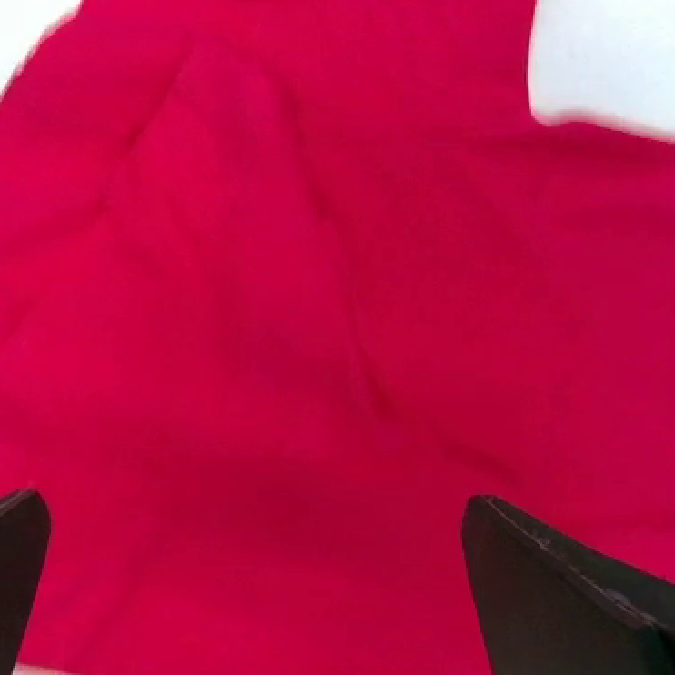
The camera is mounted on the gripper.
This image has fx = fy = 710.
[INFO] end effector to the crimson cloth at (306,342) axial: 0.15 metres
